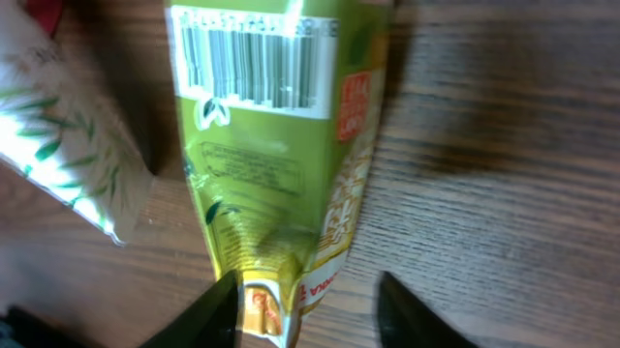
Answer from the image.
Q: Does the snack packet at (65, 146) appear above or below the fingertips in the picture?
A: above
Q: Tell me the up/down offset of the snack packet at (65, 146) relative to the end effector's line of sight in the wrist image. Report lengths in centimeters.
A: 3.5 centimeters up
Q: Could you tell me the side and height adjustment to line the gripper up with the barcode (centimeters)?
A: 1.0 centimeters left, 6.6 centimeters up
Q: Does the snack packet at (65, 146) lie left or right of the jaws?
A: left
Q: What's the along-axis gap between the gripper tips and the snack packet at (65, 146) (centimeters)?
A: about 2.9 centimeters
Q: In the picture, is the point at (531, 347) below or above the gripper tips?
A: below
